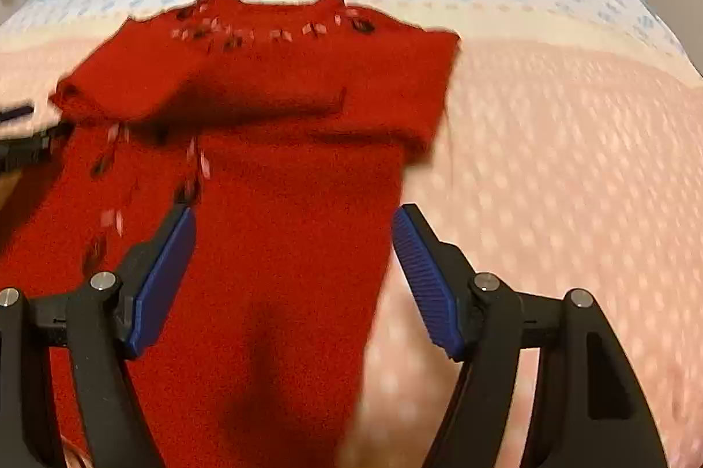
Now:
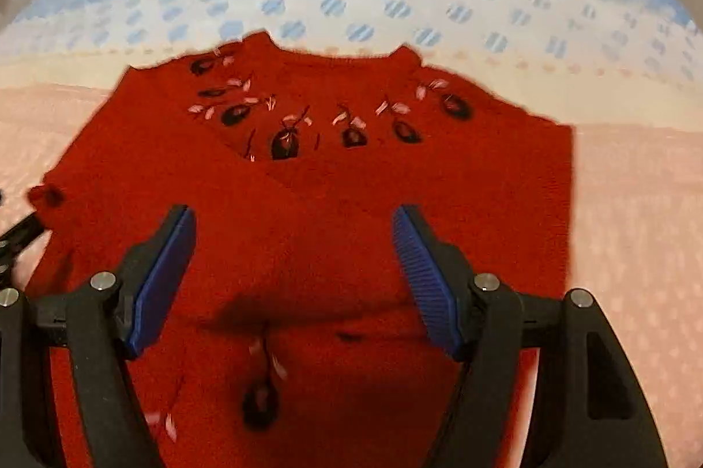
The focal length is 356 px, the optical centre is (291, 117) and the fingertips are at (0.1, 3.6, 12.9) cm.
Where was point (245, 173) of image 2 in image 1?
[203, 62]
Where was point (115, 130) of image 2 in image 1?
[115, 51]
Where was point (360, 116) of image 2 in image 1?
[289, 32]
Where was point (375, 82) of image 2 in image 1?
[304, 14]
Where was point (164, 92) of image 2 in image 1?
[153, 31]
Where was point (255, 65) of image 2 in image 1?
[221, 10]
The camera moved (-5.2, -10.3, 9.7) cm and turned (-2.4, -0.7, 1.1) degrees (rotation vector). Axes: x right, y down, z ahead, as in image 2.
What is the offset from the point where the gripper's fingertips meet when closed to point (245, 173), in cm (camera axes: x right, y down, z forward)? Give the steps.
Match in image 1: (203, 62)
Lens distortion: small
Without the rotation = (203, 62) rotated by (2.4, 0.7, -1.1) degrees = (206, 48)
Parallax in y = 48 - 173 = -125 px
Pixels from centre = 48 - 117 = -69 px
Depth = (focal length · move down - pixels from centre · move ahead) / parallax = (356 · (-10.3) - (-69) · 9.7) / (-125) = (-3666.8 - (-669.3)) / (-125) = -2997.5 / (-125) = 24.0 cm
Right of the camera = (x - centre x) · depth / focal length = (245 - 291) · 24.0 / 356 = -3.1 cm
Down from the camera = (y - centre y) · depth / focal length = (173 - 117) · 24.0 / 356 = 3.8 cm
From the fingertips = (right, down, depth) - fingertips = (-3.1, 3.8, 24.0) - (0.1, 3.6, 12.9) = (-3.2, 0.2, 11.1) cm
Between the fingers? no
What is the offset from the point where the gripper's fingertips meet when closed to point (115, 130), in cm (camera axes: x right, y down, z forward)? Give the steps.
Match in image 1: (115, 51)
Lens distortion: too large to triangulate
Depth ≈ 28.8 cm
Right of the camera ≈ -15.6 cm
Down from the camera ≈ 1.2 cm
From the fingertips = (right, down, depth) - fingertips = (-15.6, 1.2, 28.8) - (0.1, 3.6, 12.9) = (-15.7, -2.4, 15.9) cm
Between the fingers? no
